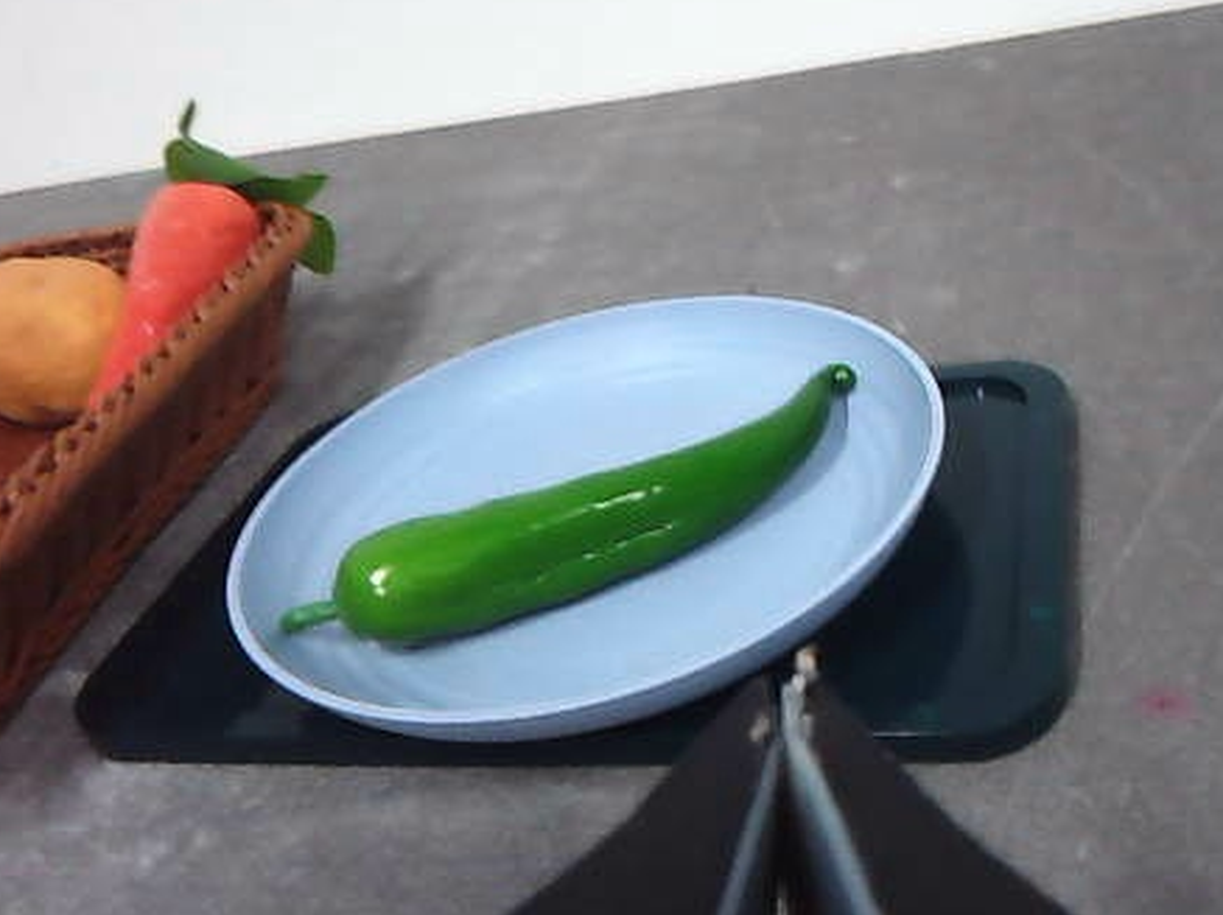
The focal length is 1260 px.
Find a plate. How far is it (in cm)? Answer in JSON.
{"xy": [577, 395], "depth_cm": 42.4}
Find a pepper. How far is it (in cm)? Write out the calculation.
Pixel: (429, 577)
Edge pixels: (292, 631), (815, 441)
Size in pixels = √((815 - 292)² + (631 - 441)²) = 556 px
Real size ≈ 15.0 cm
Depth = focal length × real size / size in pixels = 1260 × 15.0 / 556 = 34.0 cm
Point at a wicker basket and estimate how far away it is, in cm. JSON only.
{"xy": [6, 527], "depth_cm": 32.4}
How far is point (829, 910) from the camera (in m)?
0.098
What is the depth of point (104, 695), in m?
0.348
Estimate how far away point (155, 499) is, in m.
0.417
